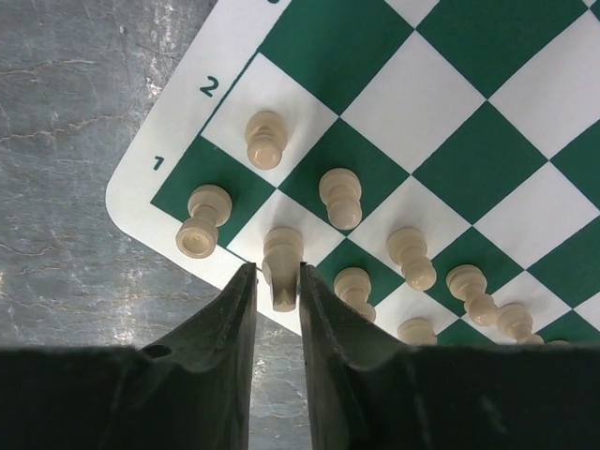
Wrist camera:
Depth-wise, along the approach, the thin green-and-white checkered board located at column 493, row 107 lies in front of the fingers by 4.2 centimeters.
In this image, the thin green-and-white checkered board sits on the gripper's right.
